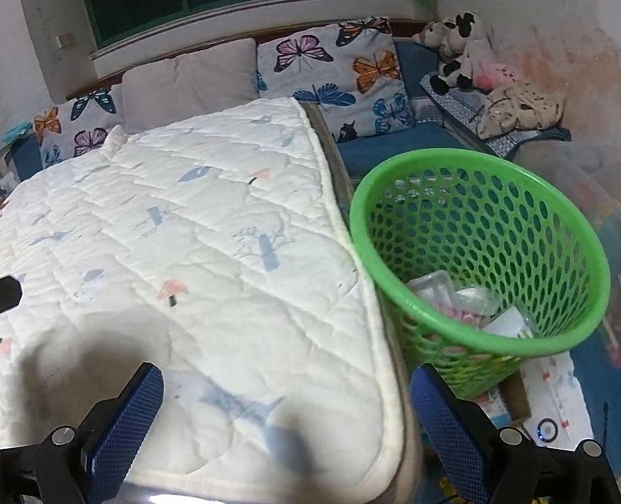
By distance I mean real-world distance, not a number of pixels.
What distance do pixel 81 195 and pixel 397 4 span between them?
205.1cm

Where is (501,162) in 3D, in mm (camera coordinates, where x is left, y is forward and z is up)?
(-233, 345, 112)

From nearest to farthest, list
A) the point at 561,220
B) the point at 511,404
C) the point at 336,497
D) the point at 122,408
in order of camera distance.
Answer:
the point at 122,408
the point at 336,497
the point at 561,220
the point at 511,404

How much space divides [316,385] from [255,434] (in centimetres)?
4.6

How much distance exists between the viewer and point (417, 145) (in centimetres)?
111.5

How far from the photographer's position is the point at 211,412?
0.173m

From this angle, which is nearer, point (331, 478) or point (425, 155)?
point (331, 478)

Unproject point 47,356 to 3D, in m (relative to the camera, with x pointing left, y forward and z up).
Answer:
(0.227, 0.208, -0.087)

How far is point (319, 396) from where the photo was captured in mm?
175

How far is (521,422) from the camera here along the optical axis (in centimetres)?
32.3

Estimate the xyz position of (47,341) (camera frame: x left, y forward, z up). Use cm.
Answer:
(23.7, 22.1, -7.7)

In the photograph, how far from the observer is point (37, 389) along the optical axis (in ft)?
0.601

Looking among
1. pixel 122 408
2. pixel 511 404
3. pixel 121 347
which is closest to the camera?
pixel 122 408

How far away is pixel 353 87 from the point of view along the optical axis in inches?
44.27

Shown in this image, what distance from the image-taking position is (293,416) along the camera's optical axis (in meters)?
0.168

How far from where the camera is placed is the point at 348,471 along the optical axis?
140 mm

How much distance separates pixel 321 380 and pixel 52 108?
160.7 cm

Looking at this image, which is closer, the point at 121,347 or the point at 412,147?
the point at 121,347

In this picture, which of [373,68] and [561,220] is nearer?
[561,220]

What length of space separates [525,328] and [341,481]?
28.8 centimetres

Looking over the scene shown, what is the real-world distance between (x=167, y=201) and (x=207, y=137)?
196 millimetres

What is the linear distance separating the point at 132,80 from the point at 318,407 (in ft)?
4.689

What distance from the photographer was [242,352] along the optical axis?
7.97 inches
